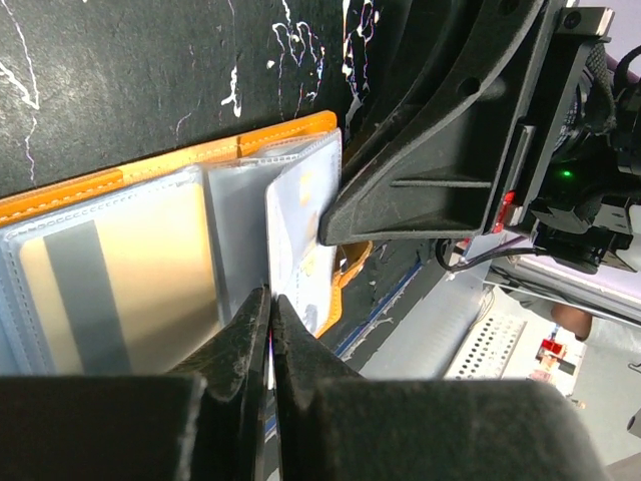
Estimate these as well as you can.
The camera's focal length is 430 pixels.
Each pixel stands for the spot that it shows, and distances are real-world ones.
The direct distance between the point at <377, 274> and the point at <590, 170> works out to 15 centimetres.
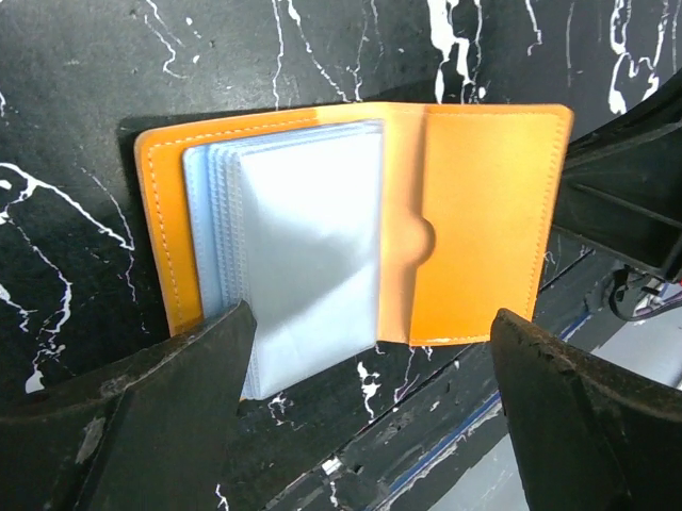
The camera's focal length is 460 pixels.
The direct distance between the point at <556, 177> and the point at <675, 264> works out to 7 centimetres.
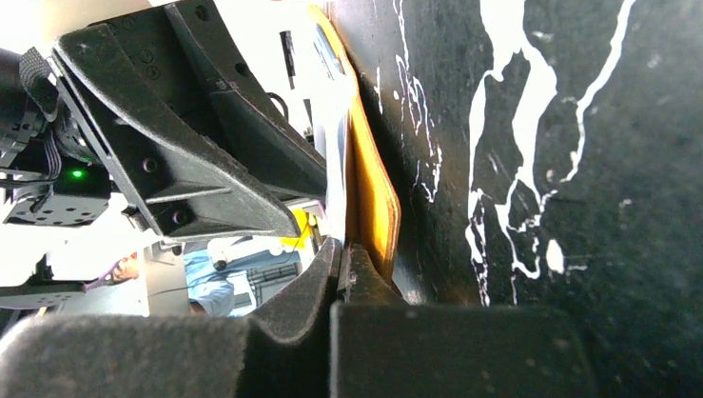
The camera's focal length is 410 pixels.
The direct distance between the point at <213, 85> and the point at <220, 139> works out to 3 centimetres.
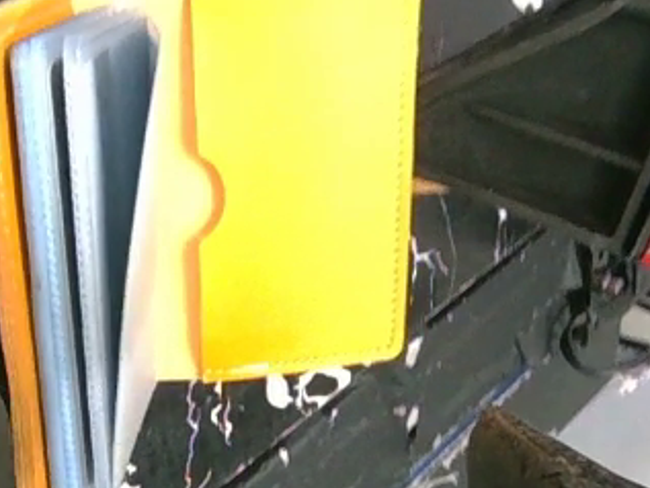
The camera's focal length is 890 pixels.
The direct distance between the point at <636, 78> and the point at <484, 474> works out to 14 centimetres.
